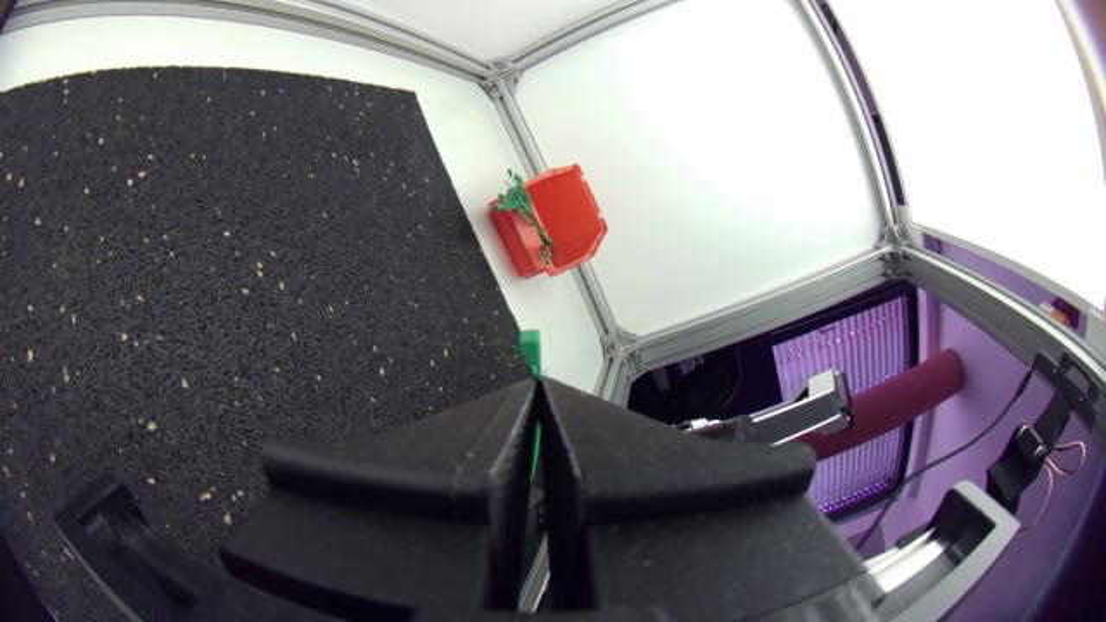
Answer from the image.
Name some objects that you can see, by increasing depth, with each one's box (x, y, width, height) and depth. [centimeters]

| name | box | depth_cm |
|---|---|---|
| green plastic plant | [494, 169, 59, 97] | 49.6 |
| red plastic bin | [489, 164, 118, 114] | 74.9 |

